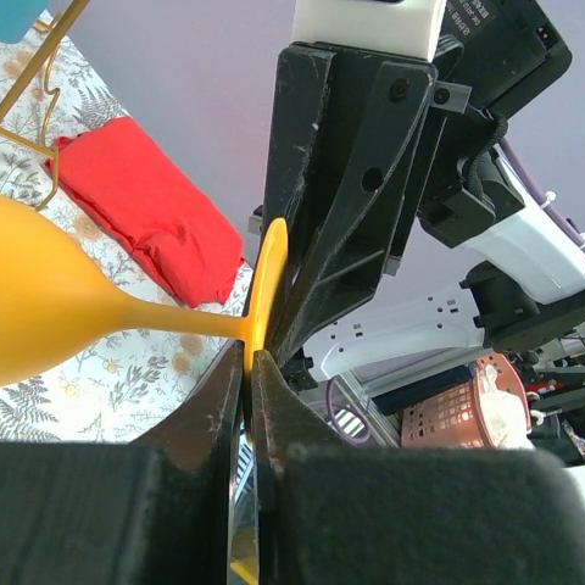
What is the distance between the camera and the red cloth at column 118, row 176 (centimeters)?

64.9 centimeters.

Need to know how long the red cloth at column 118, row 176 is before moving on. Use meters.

0.307 meters.

